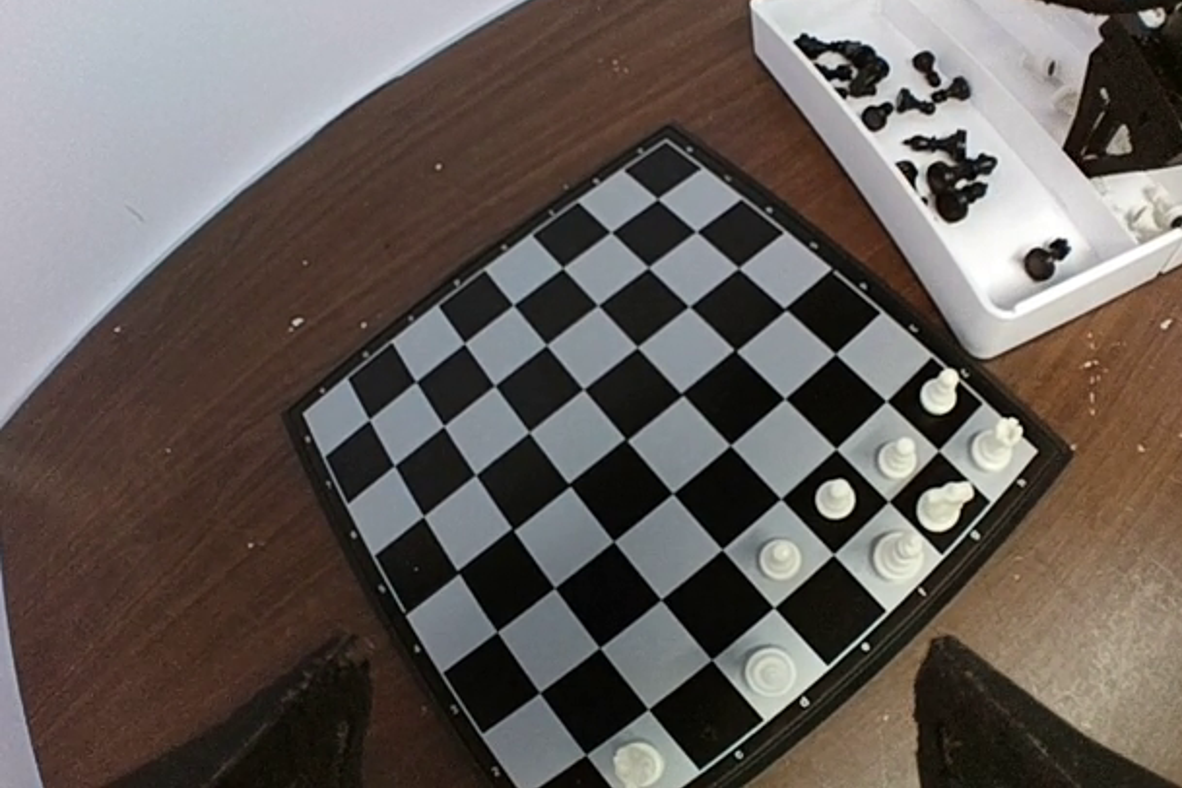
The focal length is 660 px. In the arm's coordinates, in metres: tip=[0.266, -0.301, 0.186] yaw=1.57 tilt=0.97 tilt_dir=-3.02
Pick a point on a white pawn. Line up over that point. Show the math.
White pawn: at (994, 445)
Where the gripper would land: (715, 690)
Offset right in the picture ≈ 0.121 m
Offset up in the picture ≈ 0.087 m
Picture right, in the arm's axes = (cos(yaw), sin(yaw)) = (cos(1.57), sin(1.57)) = (0.001, 1.000)
Picture up, in the arm's axes = (-sin(yaw), cos(yaw)) = (-1.000, 0.001)
Move = offset right × picture right + offset up × picture up = 0.121 × (0.001, 1.000) + 0.087 × (-1.000, 0.001) = (-0.087, 0.121) m
Goal = tip + move = (0.266, -0.301) + (-0.087, 0.121) = (0.179, -0.180) m
Distance to move = √((-0.087)² + 0.121²) = 0.149 m
Lined up to begin with (within 0.02 m)? 0.149 ≥ 0.02, so no
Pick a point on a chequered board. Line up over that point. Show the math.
Chequered board: at (558, 464)
Where the gripper would land: (715, 690)
Offset right in the picture ≈ -0.066 m
Offset up in the picture ≈ 0.097 m
Picture right, in the arm's axes = (cos(yaw), sin(yaw)) = (cos(1.57), sin(1.57)) = (0.001, 1.000)
Picture up, in the arm's axes = (-sin(yaw), cos(yaw)) = (-1.000, 0.001)
Move = offset right × picture right + offset up × picture up = -0.066 × (0.001, 1.000) + 0.097 × (-1.000, 0.001) = (-0.097, -0.066) m
Goal = tip + move = (0.266, -0.301) + (-0.097, -0.066) = (0.169, -0.367) m
Distance to move = √((-0.097)² + (-0.066)²) = 0.117 m
Lined up to begin with (within 0.02 m)? 0.117 ≥ 0.02, so no
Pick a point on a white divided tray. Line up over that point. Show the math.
White divided tray: at (1037, 197)
Where the gripper would land: (715, 690)
Offset right in the picture ≈ 0.196 m
Offset up in the picture ≈ 0.233 m
Picture right, in the arm's axes = (cos(yaw), sin(yaw)) = (cos(1.57), sin(1.57)) = (0.001, 1.000)
Picture up, in the arm's axes = (-sin(yaw), cos(yaw)) = (-1.000, 0.001)
Move = offset right × picture right + offset up × picture up = 0.196 × (0.001, 1.000) + 0.233 × (-1.000, 0.001) = (-0.233, 0.196) m
Goal = tip + move = (0.266, -0.301) + (-0.233, 0.196) = (0.033, -0.105) m
Distance to move = √((-0.233)² + 0.196²) = 0.304 m
Lined up to begin with (within 0.02 m)? 0.304 ≥ 0.02, so no
